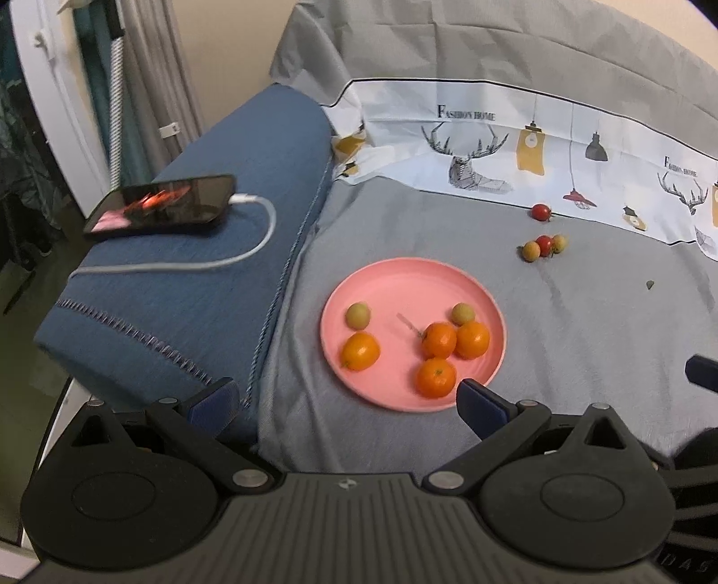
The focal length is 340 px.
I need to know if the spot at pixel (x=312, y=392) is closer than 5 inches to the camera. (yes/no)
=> No.
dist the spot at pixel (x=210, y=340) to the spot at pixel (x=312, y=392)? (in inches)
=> 4.2 inches.
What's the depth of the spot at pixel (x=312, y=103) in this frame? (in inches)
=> 21.0 inches.
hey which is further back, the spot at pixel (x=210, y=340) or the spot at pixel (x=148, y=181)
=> The spot at pixel (x=148, y=181).
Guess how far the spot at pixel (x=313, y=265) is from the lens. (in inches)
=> 16.2 inches.
